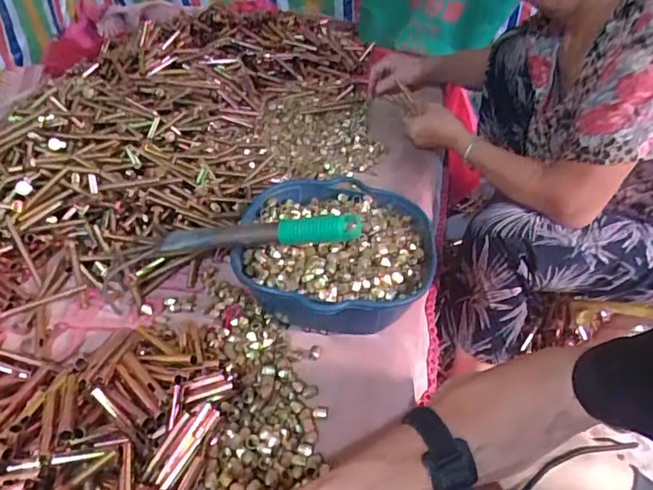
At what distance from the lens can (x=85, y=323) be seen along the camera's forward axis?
616mm

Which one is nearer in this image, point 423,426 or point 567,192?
point 423,426

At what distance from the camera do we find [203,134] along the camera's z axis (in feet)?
3.068

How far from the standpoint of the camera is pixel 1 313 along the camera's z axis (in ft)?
2.019

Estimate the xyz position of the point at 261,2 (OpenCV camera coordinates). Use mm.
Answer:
(-176, -659, 1420)

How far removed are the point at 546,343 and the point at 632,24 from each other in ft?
2.028

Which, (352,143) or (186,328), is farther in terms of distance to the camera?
(352,143)

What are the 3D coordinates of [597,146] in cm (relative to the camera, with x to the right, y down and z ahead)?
(37.3, -13.6, 72.1)

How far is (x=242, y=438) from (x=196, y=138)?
1.945 feet

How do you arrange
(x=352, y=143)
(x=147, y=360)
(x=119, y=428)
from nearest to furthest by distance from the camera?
1. (x=119, y=428)
2. (x=147, y=360)
3. (x=352, y=143)

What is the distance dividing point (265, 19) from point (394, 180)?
0.619 m

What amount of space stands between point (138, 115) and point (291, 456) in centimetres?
66.7

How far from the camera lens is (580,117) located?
750mm

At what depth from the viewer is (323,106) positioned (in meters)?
1.064

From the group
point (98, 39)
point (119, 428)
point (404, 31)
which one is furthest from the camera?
point (404, 31)

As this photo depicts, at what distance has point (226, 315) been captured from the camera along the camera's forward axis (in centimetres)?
62.0

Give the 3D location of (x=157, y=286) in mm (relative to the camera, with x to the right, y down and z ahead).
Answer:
(-217, 53, 669)

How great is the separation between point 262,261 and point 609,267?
1.831ft

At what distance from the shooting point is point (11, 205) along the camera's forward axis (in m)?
0.689

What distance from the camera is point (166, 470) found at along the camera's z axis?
0.457m

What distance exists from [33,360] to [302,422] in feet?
0.988

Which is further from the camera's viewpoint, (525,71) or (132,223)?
(525,71)

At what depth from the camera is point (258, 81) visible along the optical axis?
1.135m
